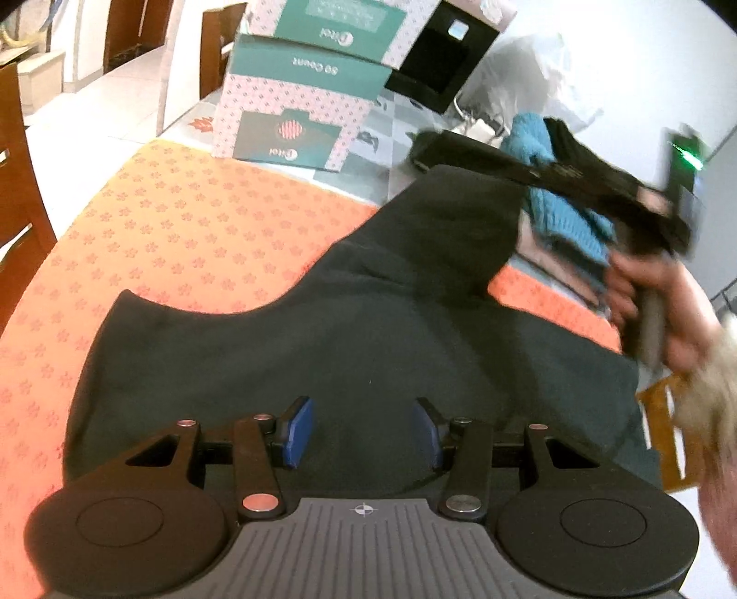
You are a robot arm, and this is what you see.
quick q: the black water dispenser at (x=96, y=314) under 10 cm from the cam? No black water dispenser visible.
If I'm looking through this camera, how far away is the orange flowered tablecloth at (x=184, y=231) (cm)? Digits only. 26.6
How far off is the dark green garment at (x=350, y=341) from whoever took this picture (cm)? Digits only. 27.2
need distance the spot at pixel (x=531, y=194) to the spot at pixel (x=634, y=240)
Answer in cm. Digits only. 25.1
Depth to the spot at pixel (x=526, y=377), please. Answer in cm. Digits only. 33.9
